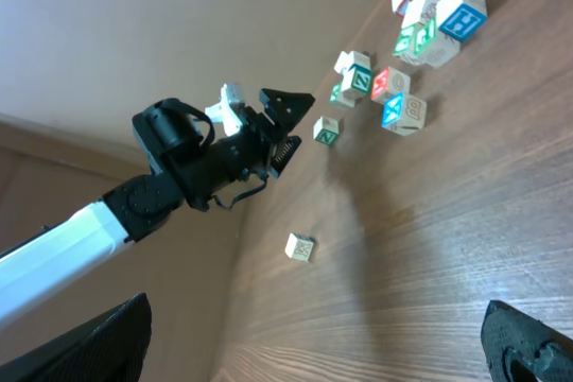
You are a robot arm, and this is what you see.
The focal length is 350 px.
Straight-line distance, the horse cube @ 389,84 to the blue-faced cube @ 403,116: 6.2 cm.
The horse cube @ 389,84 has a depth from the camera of 37.1 cm.
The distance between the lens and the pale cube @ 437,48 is 31.7 cm.
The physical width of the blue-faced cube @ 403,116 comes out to 4.1 cm.
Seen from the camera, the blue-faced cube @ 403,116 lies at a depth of 32.8 cm.
